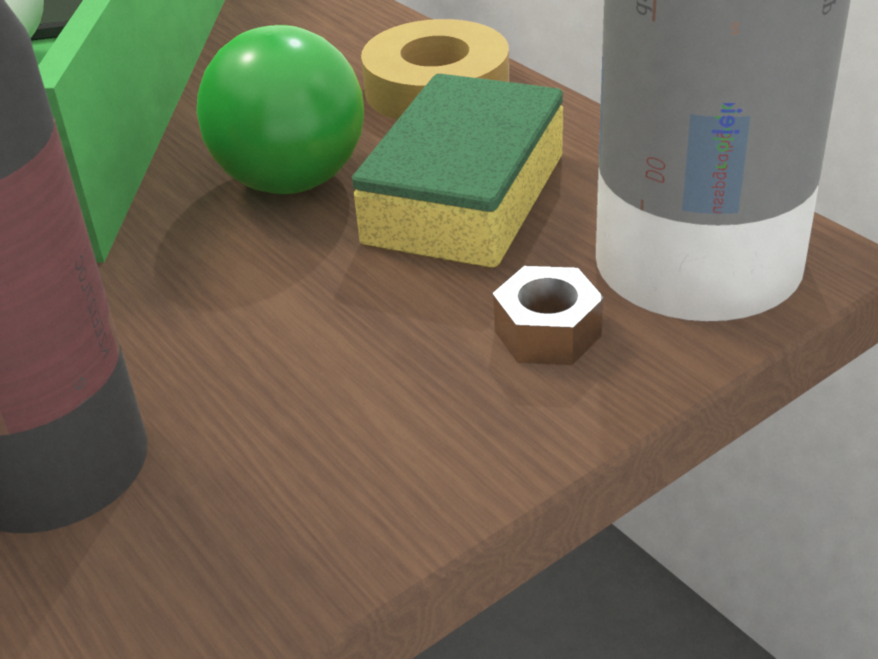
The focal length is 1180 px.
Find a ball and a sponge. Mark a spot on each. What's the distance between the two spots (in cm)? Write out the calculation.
Ball: pixel (280, 109), depth: about 44.4 cm
Sponge: pixel (460, 169), depth: about 43.7 cm
Difference across the image: about 7.1 cm
Depth difference = 44.4 - 43.7 = 0.7 cm
Total distance = sqrt(difference across the image^2 + depth difference^2) = sqrt(7.1^2 + 0.7^2) = 7.1 cm
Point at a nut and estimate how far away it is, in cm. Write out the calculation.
Location: (548, 330)
Edge pixels: (494, 313), (601, 317)
Size in pixels = sqrt((601 - 494)^2 + (317 - 313)^2) = 107 px
Actual size: about 3.6 cm
Depth = focal length * actual size / size in pixels = 1180 * 3.6 / 107 = 39.7 cm
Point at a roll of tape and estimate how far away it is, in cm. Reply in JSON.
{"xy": [429, 49], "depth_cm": 56.0}
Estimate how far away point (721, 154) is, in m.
0.37
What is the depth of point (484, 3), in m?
1.18
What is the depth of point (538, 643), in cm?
128.7
